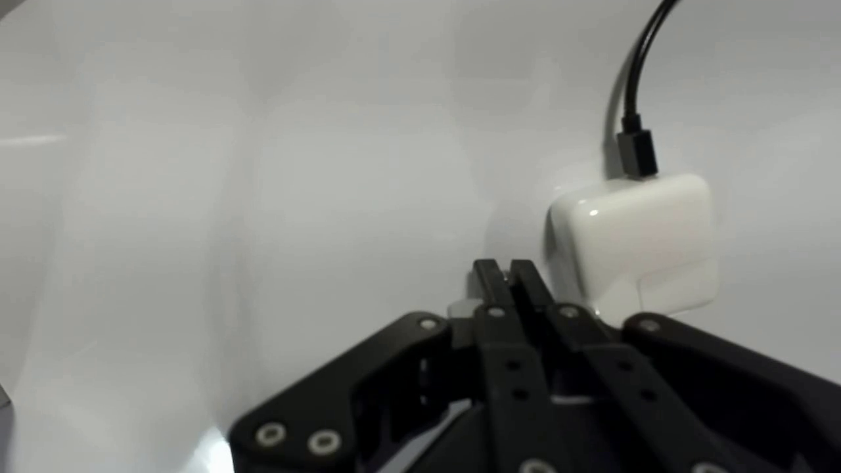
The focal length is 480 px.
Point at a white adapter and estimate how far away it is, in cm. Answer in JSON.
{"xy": [632, 225], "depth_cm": 14.5}
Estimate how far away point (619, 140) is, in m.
0.16
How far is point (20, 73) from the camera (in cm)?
16.6
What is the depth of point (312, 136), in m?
0.17
